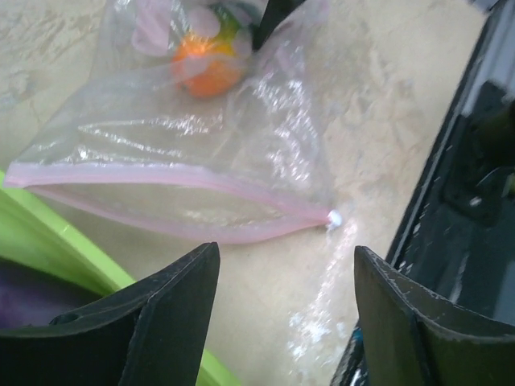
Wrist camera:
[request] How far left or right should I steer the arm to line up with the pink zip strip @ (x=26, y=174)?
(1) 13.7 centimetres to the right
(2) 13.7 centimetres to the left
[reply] 2
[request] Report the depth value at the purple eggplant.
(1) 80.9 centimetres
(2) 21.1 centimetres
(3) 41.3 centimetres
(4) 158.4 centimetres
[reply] 2
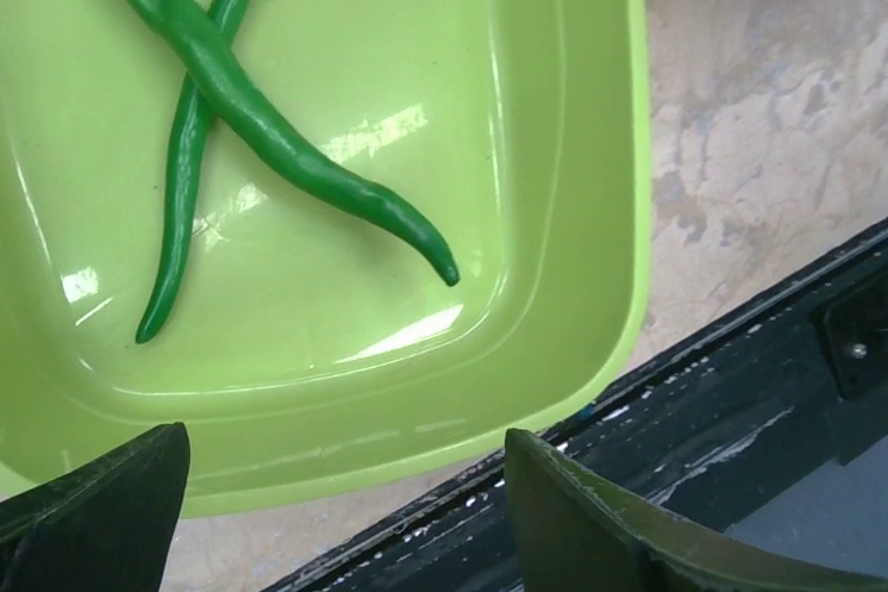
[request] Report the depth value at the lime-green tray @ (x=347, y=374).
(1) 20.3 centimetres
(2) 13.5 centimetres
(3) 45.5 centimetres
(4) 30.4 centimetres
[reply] 4
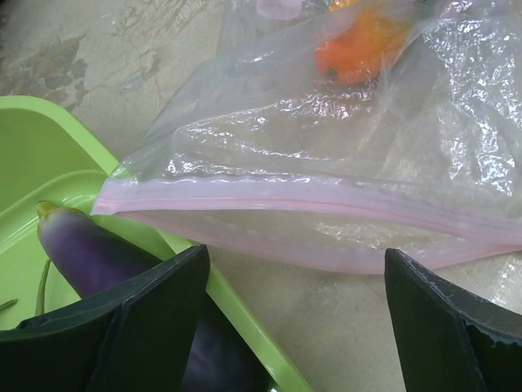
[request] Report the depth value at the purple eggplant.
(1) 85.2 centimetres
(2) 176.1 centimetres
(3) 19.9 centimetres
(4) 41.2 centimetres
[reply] 3
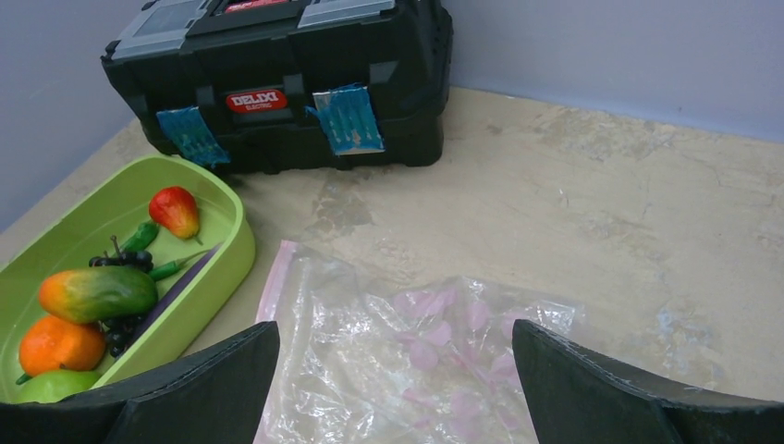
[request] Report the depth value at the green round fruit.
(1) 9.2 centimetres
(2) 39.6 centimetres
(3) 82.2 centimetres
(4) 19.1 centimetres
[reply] 2
